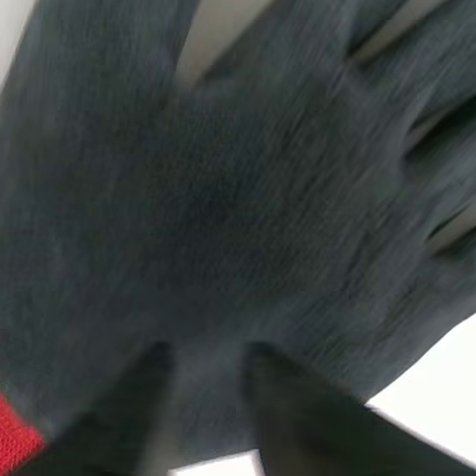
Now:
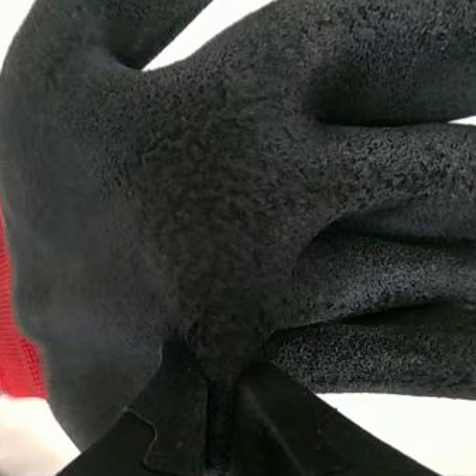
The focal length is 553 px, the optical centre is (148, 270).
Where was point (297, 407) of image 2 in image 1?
on the gripper
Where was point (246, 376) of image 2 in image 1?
on the gripper
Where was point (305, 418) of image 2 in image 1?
on the gripper
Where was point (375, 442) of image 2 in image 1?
on the gripper
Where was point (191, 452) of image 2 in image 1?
on the gripper
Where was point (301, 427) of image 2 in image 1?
on the gripper
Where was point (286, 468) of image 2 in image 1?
on the gripper
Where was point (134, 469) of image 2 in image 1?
on the gripper
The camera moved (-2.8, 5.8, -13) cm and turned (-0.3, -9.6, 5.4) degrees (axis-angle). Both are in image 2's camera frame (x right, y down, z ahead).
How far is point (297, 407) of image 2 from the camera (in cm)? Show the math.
Match in image 1: it moves with the camera, so can't triangulate
Depth by eye: about 7.3 cm
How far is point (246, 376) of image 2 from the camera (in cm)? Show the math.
Match in image 1: it moves with the camera, so can't triangulate
Depth by eye: about 8.5 cm
